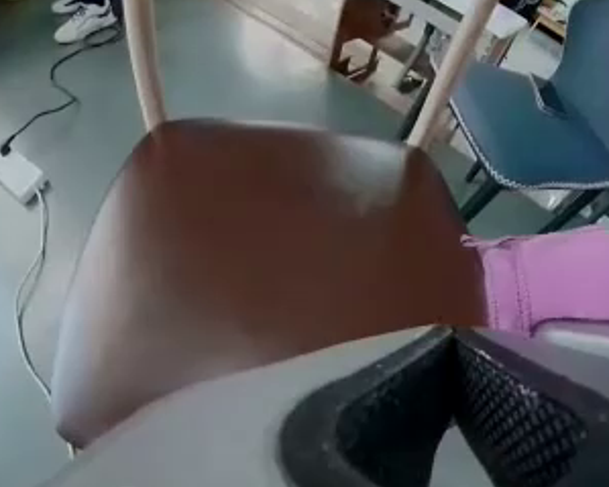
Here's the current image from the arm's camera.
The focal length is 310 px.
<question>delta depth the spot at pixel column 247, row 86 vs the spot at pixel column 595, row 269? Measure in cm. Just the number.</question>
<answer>94.4</answer>
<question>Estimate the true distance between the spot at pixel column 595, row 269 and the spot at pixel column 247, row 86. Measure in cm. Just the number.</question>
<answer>115.1</answer>
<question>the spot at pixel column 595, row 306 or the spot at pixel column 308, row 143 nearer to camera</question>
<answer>spot at pixel column 595, row 306</answer>
